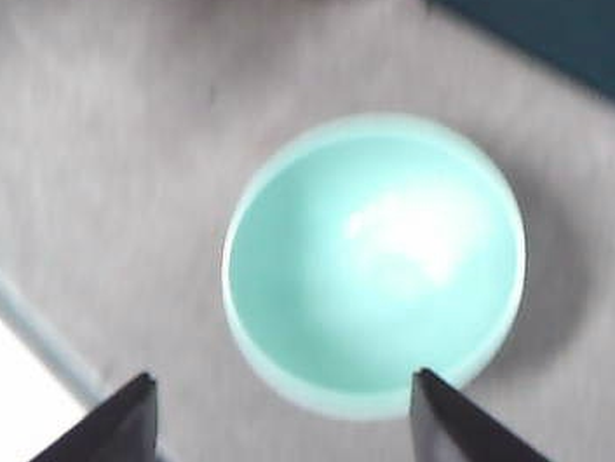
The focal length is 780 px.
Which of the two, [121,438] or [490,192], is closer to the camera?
[121,438]

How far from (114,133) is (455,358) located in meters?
0.234

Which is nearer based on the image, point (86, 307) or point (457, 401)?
point (457, 401)

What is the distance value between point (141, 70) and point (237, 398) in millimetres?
196

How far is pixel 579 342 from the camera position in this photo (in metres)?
0.329

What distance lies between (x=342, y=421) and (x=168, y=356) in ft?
0.301

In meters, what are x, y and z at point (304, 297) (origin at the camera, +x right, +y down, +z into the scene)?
(-0.002, 0.030, 0.353)

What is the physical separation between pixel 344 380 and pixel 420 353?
39 millimetres

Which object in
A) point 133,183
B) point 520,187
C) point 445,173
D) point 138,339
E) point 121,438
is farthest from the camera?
point 133,183

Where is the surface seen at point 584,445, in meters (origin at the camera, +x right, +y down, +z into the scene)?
(0.108, 0.084, 0.316)

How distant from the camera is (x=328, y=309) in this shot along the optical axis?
1.161 feet

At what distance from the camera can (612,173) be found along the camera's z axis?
347 mm

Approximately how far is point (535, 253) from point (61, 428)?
23.9 centimetres

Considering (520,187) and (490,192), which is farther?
(520,187)

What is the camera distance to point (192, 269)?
392mm

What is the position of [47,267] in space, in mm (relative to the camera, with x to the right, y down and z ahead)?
(-139, 20, 416)

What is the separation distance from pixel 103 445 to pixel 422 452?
0.045 metres

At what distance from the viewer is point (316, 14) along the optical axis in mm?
420

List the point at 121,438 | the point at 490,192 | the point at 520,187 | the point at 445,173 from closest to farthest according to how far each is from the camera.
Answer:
the point at 121,438, the point at 490,192, the point at 445,173, the point at 520,187

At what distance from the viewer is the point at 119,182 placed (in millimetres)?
421

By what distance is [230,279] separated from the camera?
1.027 ft

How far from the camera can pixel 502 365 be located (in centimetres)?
33.6

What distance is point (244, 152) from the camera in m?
0.405
